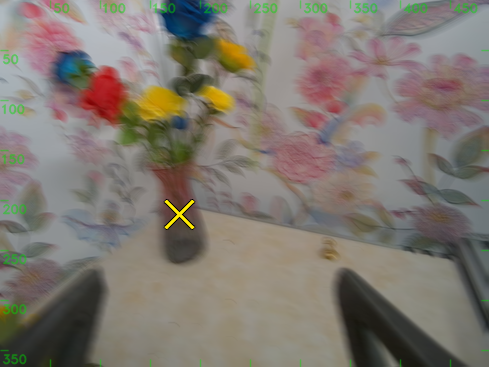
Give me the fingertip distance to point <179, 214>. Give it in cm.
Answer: About 43.9 centimeters
